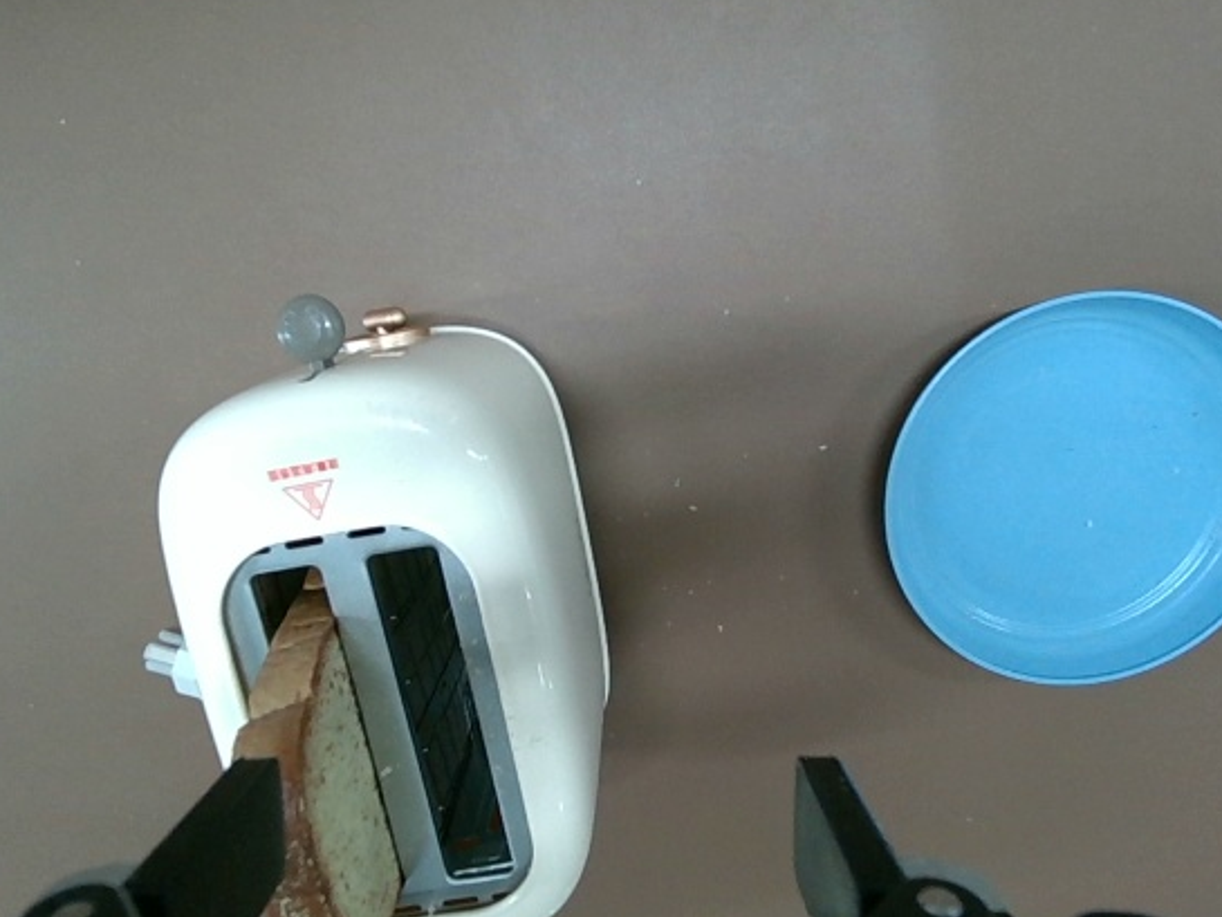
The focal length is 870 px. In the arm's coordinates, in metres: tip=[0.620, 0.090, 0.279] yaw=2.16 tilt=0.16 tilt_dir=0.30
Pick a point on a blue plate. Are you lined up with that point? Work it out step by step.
Blue plate: at (1090, 498)
Going straight down, the gripper lands at: (602, 434)
Error right in the picture: about 0.248 m
Error up in the picture: about -0.036 m
Picture right, in the arm's axes = (cos(yaw), sin(yaw)) = (cos(2.16), sin(2.16)) = (-0.556, 0.831)
Picture up, in the arm's axes = (-sin(yaw), cos(yaw)) = (-0.831, -0.556)
Move = error right * picture right + error up * picture up = 0.248 * (-0.556, 0.831) + (-0.036) * (-0.831, -0.556) = (-0.108, 0.226) m
Goal = tip + move = (0.620, 0.090) + (-0.108, 0.226) = (0.512, 0.316) m
Length of the move = sqrt((-0.108)^2 + 0.226^2) = 0.250 m
Lined up (within 0.02 m)? 0.250 >= 0.02, so no
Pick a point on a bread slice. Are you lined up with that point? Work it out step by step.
Bread slice: at (332, 906)
Going straight down, the gripper lands at: (602, 434)
Error right in the picture: about -0.072 m
Error up in the picture: about -0.091 m
Picture right, in the arm's axes = (cos(yaw), sin(yaw)) = (cos(2.16), sin(2.16)) = (-0.556, 0.831)
Picture up, in the arm's axes = (-sin(yaw), cos(yaw)) = (-0.831, -0.556)
Move = error right * picture right + error up * picture up = -0.072 * (-0.556, 0.831) + (-0.091) * (-0.831, -0.556) = (0.116, -0.009) m
Goal = tip + move = (0.620, 0.090) + (0.116, -0.009) = (0.736, 0.081) m
Length of the move = sqrt(0.116^2 + (-0.009)^2) = 0.116 m
Lined up (within 0.02 m)? 0.116 >= 0.02, so no
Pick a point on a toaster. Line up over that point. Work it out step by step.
Toaster: at (397, 471)
Going straight down, the gripper lands at: (602, 434)
Error right in the picture: about -0.059 m
Error up in the picture: about 0.025 m (measured parallel to the ground, though from here the point appears below the landing spot)
Picture right, in the arm's axes = (cos(yaw), sin(yaw)) = (cos(2.16), sin(2.16)) = (-0.556, 0.831)
Picture up, in the arm's axes = (-sin(yaw), cos(yaw)) = (-0.831, -0.556)
Move = error right * picture right + error up * picture up = -0.059 * (-0.556, 0.831) + 0.025 * (-0.831, -0.556) = (0.012, -0.063) m
Goal = tip + move = (0.620, 0.090) + (0.012, -0.063) = (0.632, 0.027) m
Length of the move = sqrt(0.012^2 + (-0.063)^2) = 0.064 m
Already lined up (within 0.02 m)? 0.064 >= 0.02, so no
